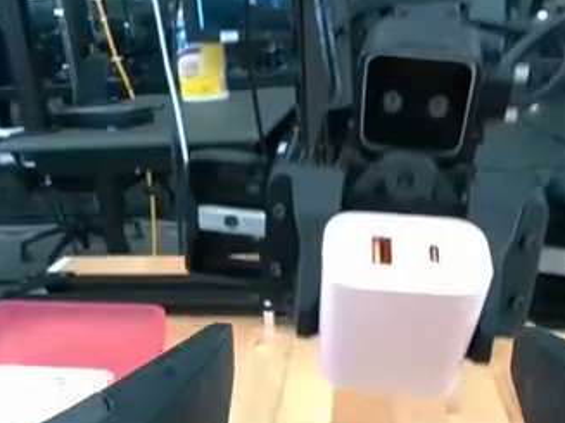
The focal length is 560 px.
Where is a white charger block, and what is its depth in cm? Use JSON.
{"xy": [406, 277], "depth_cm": 13.6}
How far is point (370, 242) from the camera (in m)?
0.145
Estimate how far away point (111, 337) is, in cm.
52.1
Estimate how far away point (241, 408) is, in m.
0.476
